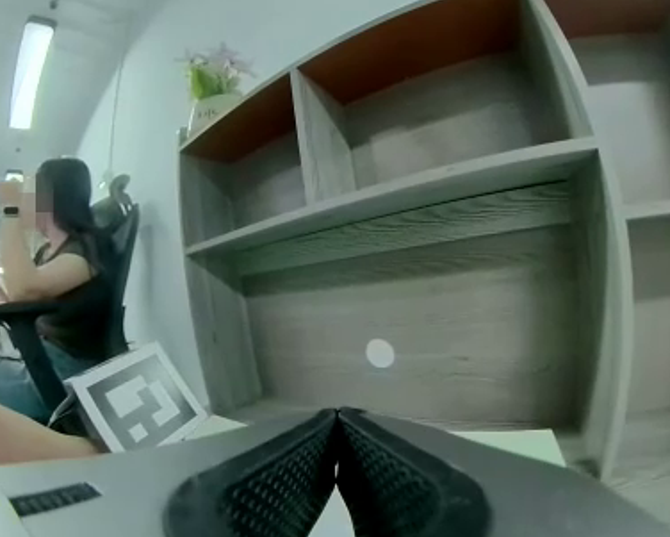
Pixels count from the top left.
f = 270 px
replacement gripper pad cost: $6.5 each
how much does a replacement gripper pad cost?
a replacement gripper pad costs $6.5.
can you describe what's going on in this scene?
a black gripper points toward a grey wood-look shelf unit with mostly empty compartments. on the left, someone with dark hair sits in an office chair, near a panel with a black and white square pattern. there's a potted plant on top of the shelves and a bright light on the ceiling.
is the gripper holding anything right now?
no, its jaws look closed with nothing held between them.
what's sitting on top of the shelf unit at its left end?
a potted plant with pale flowers
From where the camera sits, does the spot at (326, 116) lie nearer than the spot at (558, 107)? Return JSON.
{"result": false}
